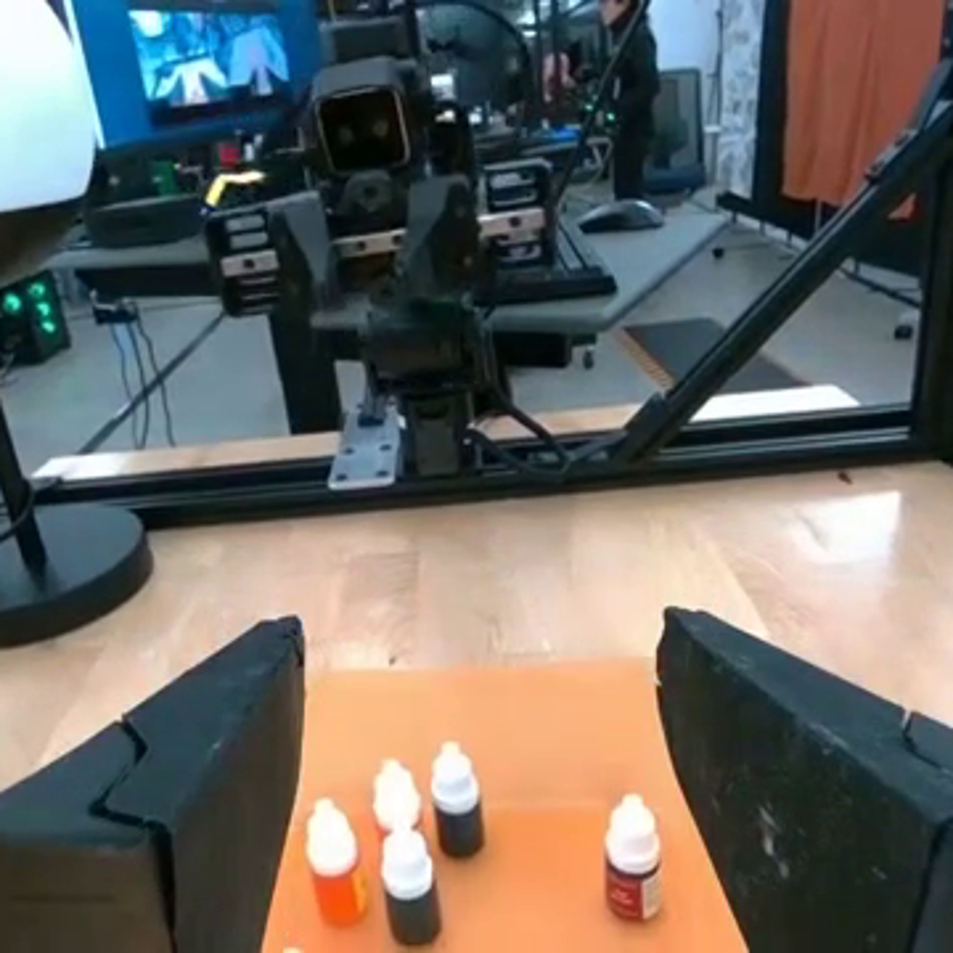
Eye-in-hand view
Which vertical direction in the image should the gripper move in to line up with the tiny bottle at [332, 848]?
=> down
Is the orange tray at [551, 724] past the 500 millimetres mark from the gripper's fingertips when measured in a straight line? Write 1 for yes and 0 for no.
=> 0
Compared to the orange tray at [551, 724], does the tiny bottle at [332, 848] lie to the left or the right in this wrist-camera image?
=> left
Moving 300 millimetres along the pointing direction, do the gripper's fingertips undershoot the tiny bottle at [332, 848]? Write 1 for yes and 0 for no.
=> 0
